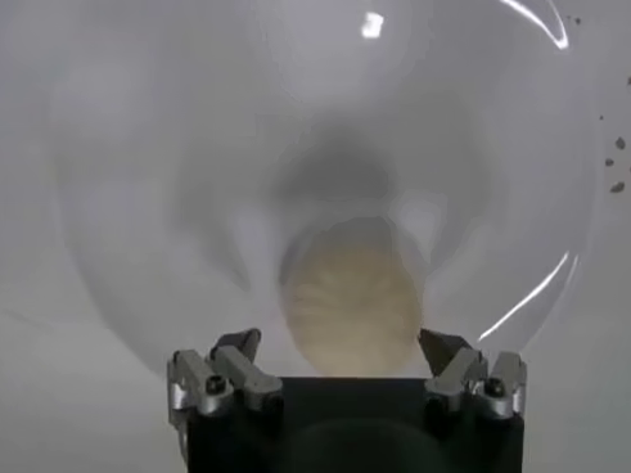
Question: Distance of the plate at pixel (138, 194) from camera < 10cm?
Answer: no

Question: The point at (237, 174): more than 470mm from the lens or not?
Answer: no

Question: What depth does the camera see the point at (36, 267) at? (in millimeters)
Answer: approximately 245mm

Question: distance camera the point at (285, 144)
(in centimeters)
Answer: approximately 25.0cm

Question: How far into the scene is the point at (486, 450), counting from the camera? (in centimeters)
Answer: approximately 12.6cm

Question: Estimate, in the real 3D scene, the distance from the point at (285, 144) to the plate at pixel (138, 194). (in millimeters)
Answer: approximately 91mm

